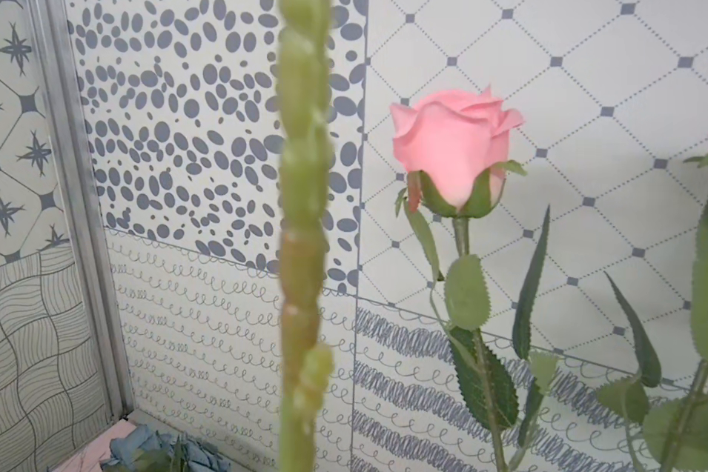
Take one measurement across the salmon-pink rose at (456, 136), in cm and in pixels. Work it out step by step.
Real size ≈ 4.4 cm
Edges: (415, 102), (491, 165)
Size in the image = sqrt((491 - 415)^2 + (165 - 102)^2) = 99 px
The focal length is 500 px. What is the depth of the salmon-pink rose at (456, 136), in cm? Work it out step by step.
Depth = focal length * real size / size in the image = 500 * 4.4 / 99 = 22.2 cm
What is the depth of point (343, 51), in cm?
40.7
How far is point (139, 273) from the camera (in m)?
0.658
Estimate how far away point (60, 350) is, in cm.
68.7
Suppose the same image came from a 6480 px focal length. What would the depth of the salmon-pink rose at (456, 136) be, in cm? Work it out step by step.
Depth = focal length * real size / size in the image = 6480 * 4.4 / 99 = 288.0 cm
